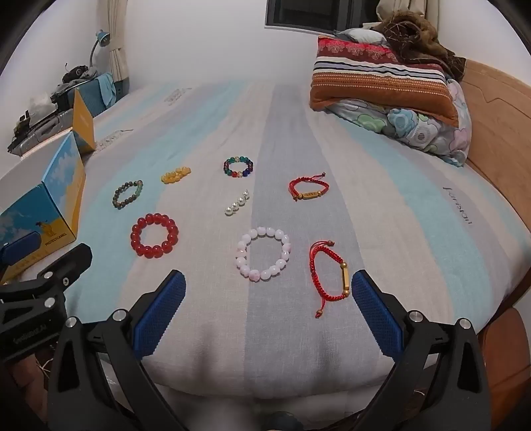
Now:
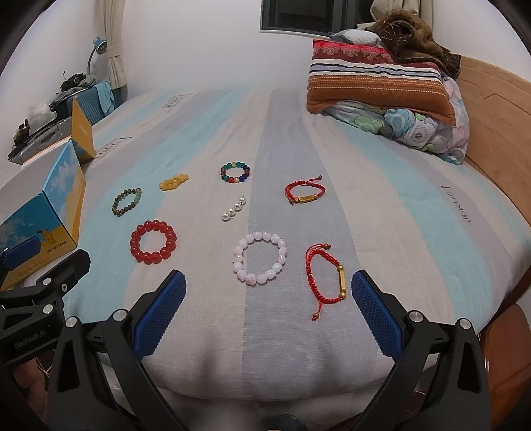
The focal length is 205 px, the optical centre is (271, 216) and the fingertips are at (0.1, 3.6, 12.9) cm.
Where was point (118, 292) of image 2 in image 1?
[119, 286]
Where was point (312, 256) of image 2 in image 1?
[315, 252]
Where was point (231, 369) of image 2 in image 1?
[229, 367]
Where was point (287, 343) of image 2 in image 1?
[288, 341]
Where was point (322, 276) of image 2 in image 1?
[325, 273]
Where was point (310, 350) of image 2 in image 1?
[312, 348]
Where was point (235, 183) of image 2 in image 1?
[238, 178]
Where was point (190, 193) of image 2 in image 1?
[192, 186]
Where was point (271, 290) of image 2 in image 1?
[273, 286]
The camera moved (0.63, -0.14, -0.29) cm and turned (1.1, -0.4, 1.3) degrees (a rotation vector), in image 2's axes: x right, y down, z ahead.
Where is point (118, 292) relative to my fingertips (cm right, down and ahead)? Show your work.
In image 1: (119, 286)
Lens distortion: too large to triangulate
Estimated depth ~ 18.6 cm
Right of the camera ~ -18.6 cm
Down from the camera ~ 9.3 cm
Offset = (right, down, depth) - fingertips = (-18.6, 9.3, 18.6) - (0.1, 3.6, 12.9) = (-18.7, 5.7, 5.7) cm
Would closing now pinch that exact spot? no
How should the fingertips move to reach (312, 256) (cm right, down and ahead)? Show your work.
In image 1: (315, 252)
Lens distortion: small
Corrected for the turn = (315, 252) rotated by (-1.1, 0.4, -1.3) degrees = (318, 255)
Parallax in x = 318 - 312 = 6 px, too small to triangulate
Estimated depth ~ 25.0 cm
Right of the camera ~ 5.1 cm
Down from the camera ~ 5.0 cm
Offset = (right, down, depth) - fingertips = (5.1, 5.0, 25.0) - (0.1, 3.6, 12.9) = (5.0, 1.4, 12.1) cm
Would closing now pinch that exact spot? no
